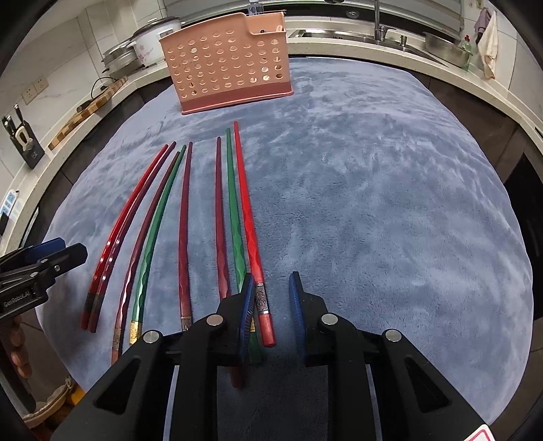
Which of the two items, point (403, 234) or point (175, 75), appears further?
point (175, 75)

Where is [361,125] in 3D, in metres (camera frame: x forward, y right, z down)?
(0.205, 0.102, -0.118)

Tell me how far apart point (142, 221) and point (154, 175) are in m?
0.065

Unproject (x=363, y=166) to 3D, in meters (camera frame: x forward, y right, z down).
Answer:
(0.172, 0.082, -0.056)

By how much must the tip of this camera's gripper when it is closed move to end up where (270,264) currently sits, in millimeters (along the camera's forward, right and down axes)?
(9, -3, -12)

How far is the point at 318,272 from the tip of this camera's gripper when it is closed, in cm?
2.9

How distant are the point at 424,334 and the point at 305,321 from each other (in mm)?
93

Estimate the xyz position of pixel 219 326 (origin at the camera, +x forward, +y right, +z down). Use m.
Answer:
(0.069, -0.019, 0.036)

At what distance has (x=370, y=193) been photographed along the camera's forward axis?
15.5cm

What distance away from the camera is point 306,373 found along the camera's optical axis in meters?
0.099

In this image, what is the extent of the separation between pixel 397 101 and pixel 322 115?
0.142 m

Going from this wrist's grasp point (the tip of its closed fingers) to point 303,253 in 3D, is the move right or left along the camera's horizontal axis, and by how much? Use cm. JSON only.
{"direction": "right", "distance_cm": 1.9}

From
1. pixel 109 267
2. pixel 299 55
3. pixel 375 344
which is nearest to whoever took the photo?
pixel 375 344

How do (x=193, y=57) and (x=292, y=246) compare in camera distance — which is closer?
(x=292, y=246)

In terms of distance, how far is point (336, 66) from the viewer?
35.1 cm

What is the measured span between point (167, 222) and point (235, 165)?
0.084m

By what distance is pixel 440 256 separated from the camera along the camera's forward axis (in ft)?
0.392

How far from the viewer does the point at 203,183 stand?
189 millimetres

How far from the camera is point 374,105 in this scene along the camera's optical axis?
22.7cm

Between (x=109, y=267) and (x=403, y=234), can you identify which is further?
(x=109, y=267)

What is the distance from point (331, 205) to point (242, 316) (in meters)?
0.109

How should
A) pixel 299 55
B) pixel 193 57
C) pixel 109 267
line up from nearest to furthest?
pixel 109 267, pixel 193 57, pixel 299 55

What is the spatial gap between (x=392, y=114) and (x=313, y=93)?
4.69 inches

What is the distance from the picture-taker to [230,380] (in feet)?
0.330

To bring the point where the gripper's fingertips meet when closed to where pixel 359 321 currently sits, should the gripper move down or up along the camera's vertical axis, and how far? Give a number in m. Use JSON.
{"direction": "down", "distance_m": 0.020}

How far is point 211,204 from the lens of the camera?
174mm

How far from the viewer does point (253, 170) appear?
187mm
